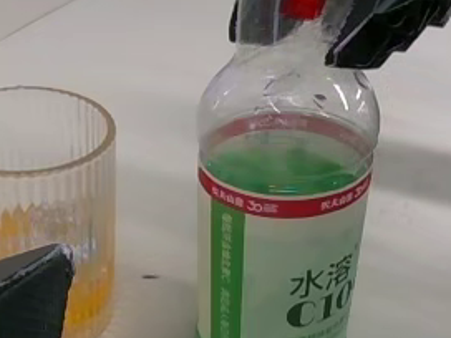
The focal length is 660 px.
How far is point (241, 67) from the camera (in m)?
0.207
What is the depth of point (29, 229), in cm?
23.5
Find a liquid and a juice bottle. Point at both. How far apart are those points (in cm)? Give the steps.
Liquid: pixel (264, 163), depth ≈ 20.7 cm
Juice bottle: pixel (287, 123), depth ≈ 20.4 cm
Difference in the image plane ≈ 1.4 cm
Depth difference = 20.7 − 20.4 = 0.3 cm
Distance = √(difference in the image plane² + depth difference²) = √(1.4² + 0.3²) = 1.4 cm
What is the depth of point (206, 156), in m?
0.215
